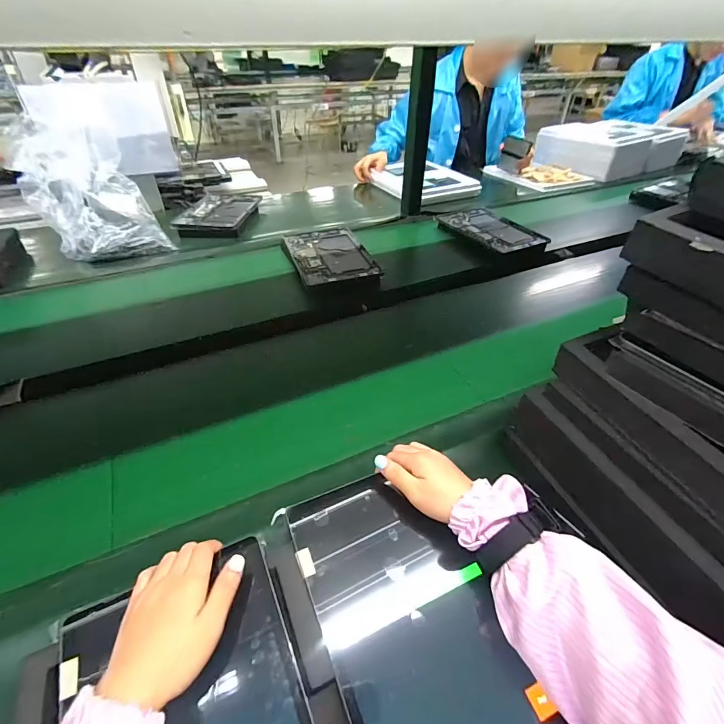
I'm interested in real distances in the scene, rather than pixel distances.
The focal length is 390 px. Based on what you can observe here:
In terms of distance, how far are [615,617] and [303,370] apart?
65.3 centimetres

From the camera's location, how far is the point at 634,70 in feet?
5.81

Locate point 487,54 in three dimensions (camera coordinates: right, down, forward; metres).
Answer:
(0.444, -1.090, 1.384)

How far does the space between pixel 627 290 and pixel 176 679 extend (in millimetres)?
486

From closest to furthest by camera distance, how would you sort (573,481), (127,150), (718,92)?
1. (573,481)
2. (127,150)
3. (718,92)

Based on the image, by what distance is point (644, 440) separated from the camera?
1.170 feet

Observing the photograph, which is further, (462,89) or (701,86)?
(701,86)

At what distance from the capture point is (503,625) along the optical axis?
325 millimetres

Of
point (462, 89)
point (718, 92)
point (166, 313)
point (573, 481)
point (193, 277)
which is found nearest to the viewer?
point (573, 481)

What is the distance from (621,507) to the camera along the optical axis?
36.9 cm

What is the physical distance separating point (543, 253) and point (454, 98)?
30.72 inches

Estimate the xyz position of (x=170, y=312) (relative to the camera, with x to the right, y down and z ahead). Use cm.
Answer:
(-36.5, -9.4, 74.1)

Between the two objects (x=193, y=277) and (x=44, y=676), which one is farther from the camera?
(x=193, y=277)

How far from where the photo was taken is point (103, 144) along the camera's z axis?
94.8 centimetres

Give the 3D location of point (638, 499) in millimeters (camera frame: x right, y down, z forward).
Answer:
(250, 125, 353)

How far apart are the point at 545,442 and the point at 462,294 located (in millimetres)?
682

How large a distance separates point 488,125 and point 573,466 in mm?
1453

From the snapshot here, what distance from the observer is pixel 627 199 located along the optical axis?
1.30m

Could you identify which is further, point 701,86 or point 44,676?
point 701,86

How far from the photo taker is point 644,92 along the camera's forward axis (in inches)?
69.64

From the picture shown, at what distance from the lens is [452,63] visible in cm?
132.1

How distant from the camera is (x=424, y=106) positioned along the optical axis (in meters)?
0.92

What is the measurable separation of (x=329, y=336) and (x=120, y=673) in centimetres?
63.3
